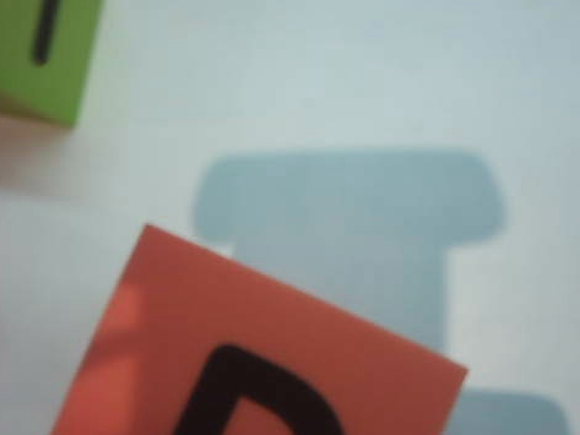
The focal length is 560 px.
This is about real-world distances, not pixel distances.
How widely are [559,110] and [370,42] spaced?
0.175 ft

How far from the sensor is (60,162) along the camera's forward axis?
174mm

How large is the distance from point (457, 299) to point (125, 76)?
0.389 feet

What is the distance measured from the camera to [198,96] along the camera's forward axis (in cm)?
16.9

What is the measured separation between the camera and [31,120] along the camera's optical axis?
0.177 m

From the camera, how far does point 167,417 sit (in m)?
0.077

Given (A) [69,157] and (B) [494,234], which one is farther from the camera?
(A) [69,157]

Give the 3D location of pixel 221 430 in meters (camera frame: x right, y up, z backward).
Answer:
(-0.009, -0.030, -0.076)

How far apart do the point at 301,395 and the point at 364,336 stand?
1.2 cm

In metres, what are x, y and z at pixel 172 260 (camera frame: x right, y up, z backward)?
(-0.017, -0.006, -0.081)

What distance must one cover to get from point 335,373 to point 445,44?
0.369 feet

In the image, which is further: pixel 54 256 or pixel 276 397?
pixel 54 256

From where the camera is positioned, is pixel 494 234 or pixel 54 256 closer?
pixel 494 234

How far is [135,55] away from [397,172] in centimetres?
8.8

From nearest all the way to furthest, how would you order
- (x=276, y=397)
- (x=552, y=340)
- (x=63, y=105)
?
1. (x=276, y=397)
2. (x=552, y=340)
3. (x=63, y=105)

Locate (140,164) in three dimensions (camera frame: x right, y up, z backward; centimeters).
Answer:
(-4.6, 1.6, -16.9)

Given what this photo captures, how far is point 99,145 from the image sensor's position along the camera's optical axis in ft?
0.566

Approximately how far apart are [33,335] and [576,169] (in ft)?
0.528

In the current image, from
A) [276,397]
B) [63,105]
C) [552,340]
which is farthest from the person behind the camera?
[63,105]

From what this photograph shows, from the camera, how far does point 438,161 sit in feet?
0.503

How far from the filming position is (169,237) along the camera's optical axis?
81mm

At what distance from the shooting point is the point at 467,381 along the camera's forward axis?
144 mm

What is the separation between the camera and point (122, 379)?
0.256 feet
